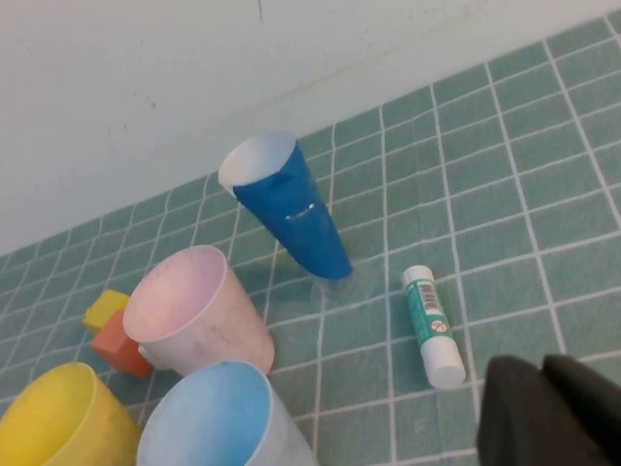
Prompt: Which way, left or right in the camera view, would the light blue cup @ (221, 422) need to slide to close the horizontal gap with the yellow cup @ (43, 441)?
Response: Left

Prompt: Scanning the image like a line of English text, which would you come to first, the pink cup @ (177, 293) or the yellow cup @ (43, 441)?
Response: The yellow cup

